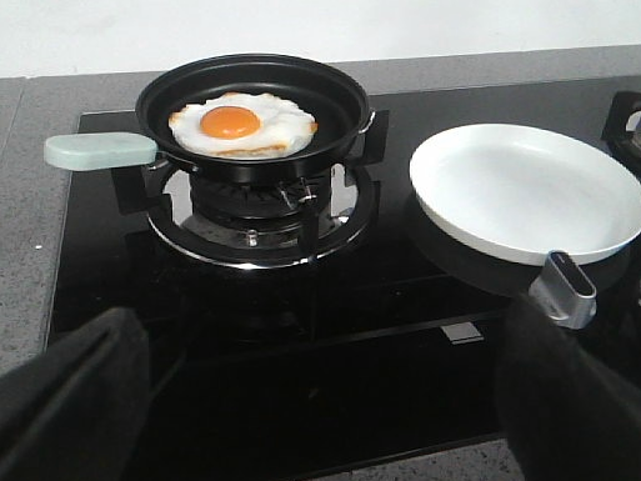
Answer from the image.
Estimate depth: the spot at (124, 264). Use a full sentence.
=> In camera coordinates, the spot at (124, 264) has a depth of 43.1 centimetres.
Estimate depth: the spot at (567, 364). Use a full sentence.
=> In camera coordinates, the spot at (567, 364) has a depth of 9.0 centimetres.
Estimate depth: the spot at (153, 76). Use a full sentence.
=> In camera coordinates, the spot at (153, 76) has a depth of 66.6 centimetres.
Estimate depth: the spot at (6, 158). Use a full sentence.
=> In camera coordinates, the spot at (6, 158) has a depth of 53.5 centimetres.
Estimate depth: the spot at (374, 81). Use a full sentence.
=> In camera coordinates, the spot at (374, 81) has a depth of 67.8 centimetres.
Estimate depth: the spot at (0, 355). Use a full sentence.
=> In camera coordinates, the spot at (0, 355) has a depth of 37.2 centimetres.
